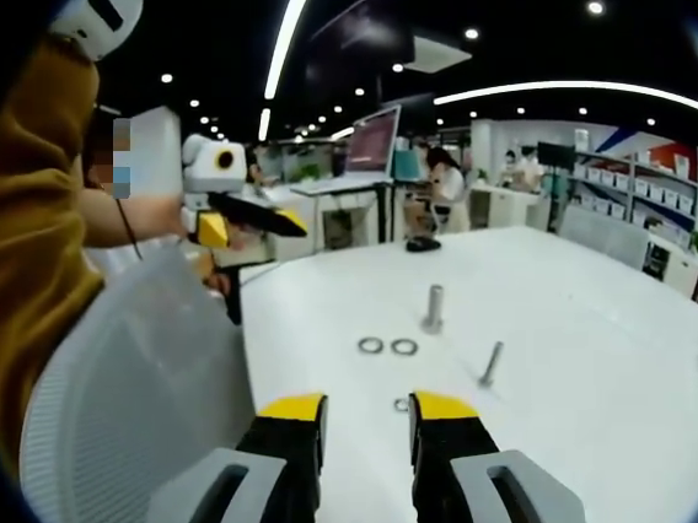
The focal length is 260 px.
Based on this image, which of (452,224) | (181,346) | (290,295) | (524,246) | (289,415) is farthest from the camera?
(452,224)

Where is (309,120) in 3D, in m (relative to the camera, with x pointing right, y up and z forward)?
(-0.745, 2.598, 4.272)

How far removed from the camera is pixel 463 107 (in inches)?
144.32

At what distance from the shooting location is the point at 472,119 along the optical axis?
3627mm

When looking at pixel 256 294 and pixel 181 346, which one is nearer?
pixel 181 346

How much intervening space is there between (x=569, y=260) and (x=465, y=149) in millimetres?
4084

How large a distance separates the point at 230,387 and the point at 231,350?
2.84 inches

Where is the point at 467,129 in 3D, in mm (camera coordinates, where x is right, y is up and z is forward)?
(2043, 2360, 3823)

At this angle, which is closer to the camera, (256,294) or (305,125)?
(256,294)

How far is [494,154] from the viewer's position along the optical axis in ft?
11.740

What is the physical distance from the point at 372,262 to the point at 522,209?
8.668ft

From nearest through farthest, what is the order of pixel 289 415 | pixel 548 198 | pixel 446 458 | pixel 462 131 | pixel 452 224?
pixel 446 458 → pixel 289 415 → pixel 452 224 → pixel 548 198 → pixel 462 131

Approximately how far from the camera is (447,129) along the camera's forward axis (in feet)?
13.497

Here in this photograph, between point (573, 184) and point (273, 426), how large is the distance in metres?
3.805

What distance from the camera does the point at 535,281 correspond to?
1.544 feet

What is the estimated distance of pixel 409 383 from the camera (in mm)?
257

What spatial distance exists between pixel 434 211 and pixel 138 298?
220.0 centimetres

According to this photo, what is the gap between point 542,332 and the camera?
31.0 centimetres

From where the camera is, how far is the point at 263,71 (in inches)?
114.40

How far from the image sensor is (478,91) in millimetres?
2784

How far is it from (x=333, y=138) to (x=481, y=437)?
4866 mm

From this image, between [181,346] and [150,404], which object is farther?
[181,346]

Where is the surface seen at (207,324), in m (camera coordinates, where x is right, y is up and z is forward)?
(-0.206, -0.088, 0.329)
